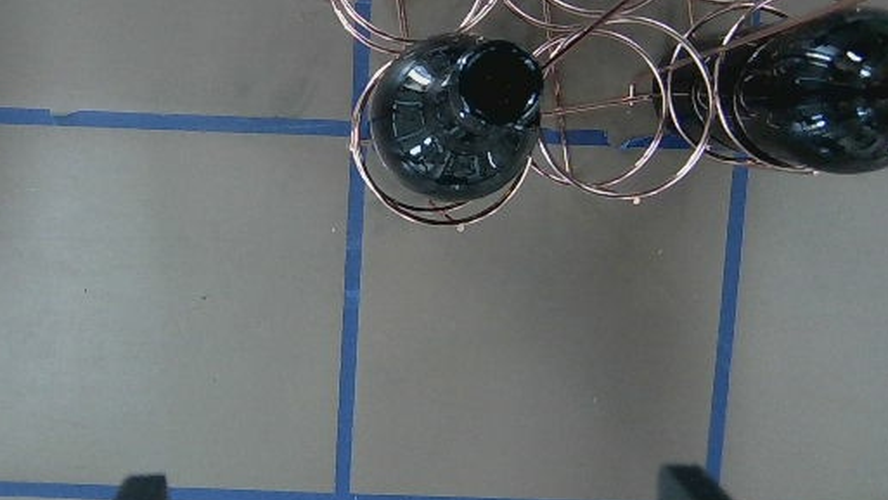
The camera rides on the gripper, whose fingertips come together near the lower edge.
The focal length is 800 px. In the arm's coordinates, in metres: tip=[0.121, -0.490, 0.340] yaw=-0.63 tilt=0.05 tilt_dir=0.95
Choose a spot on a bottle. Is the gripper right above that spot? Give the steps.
Bottle: pixel (454, 115)
Spot straight below the gripper: (370, 264)
Error right in the image: about 0.022 m
Error up in the image: about 0.079 m
Image right, in the arm's axes = (cos(yaw), sin(yaw)) = (cos(-0.63), sin(-0.63)) = (0.808, -0.589)
Image up, in the arm's axes = (-sin(yaw), cos(yaw)) = (0.589, 0.808)
Move = error right * image right + error up * image up = 0.022 * (0.808, -0.589) + 0.079 * (0.589, 0.808) = (0.064, 0.051) m
Goal = tip + move = (0.121, -0.490) + (0.064, 0.051) = (0.185, -0.439) m
Length of the move = sqrt(0.064^2 + 0.051^2) = 0.082 m
Lined up (within 0.02 m)? 0.082 >= 0.02, so no
